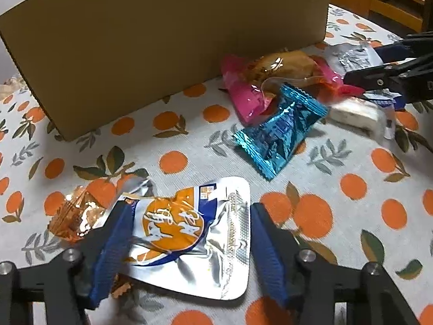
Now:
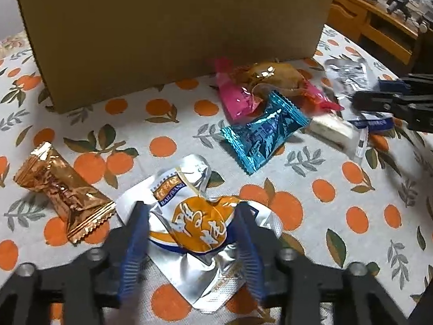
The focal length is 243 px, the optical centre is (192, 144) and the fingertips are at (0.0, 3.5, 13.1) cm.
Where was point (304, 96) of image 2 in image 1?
[320, 83]
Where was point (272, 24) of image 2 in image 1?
[273, 12]
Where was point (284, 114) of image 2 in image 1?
[299, 107]
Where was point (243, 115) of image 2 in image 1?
[255, 115]
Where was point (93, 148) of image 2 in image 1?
[103, 173]
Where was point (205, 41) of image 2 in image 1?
[204, 42]
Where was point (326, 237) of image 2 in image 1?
[360, 240]
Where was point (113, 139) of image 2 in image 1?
[122, 162]
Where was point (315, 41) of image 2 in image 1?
[323, 23]
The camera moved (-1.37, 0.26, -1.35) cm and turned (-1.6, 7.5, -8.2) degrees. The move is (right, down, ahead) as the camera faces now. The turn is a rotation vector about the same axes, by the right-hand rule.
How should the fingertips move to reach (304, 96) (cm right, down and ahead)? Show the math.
In image 1: (320, 83)
Lens distortion: too large to triangulate
Estimated depth ≈ 18.1 cm
Right of the camera ≈ 9.2 cm
Down from the camera ≈ -4.0 cm
From the fingertips = (right, down, depth) - fingertips = (9.2, -4.0, 18.1) - (0.0, 3.5, 13.1) = (9.2, -7.5, 5.0) cm
Would the fingertips close on that exact spot? no
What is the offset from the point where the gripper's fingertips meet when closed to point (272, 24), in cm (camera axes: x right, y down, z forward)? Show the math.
In image 1: (273, 12)
Lens distortion: too large to triangulate
Estimated depth ≈ 20.6 cm
Right of the camera ≈ 7.8 cm
Down from the camera ≈ -11.7 cm
From the fingertips = (right, down, depth) - fingertips = (7.8, -11.7, 20.6) - (0.0, 3.5, 13.1) = (7.8, -15.2, 7.5) cm
Would the fingertips close on that exact spot? no
